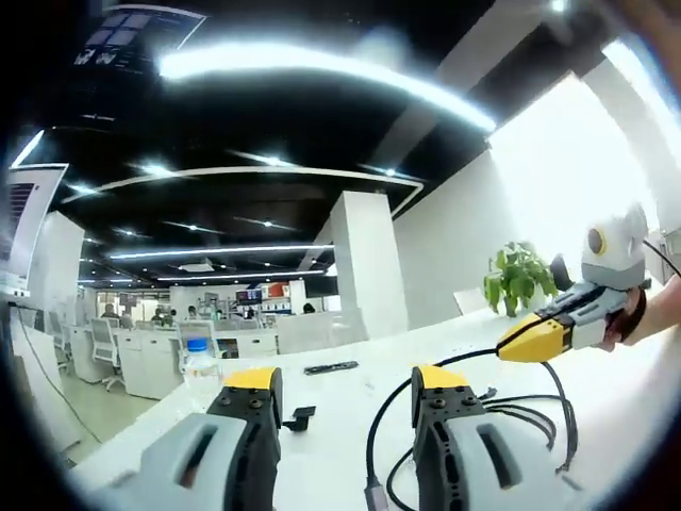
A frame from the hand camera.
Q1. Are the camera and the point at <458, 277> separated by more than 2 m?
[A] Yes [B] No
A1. [A]

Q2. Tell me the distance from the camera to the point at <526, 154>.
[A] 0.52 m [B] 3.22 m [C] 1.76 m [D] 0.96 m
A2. [C]

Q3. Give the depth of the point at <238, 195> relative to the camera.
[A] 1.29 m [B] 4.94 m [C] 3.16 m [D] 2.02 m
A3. [C]

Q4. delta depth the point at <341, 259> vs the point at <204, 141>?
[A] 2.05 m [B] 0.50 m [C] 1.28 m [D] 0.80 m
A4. [C]

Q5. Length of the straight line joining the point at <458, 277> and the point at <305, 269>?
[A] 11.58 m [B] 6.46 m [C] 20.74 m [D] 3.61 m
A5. [D]

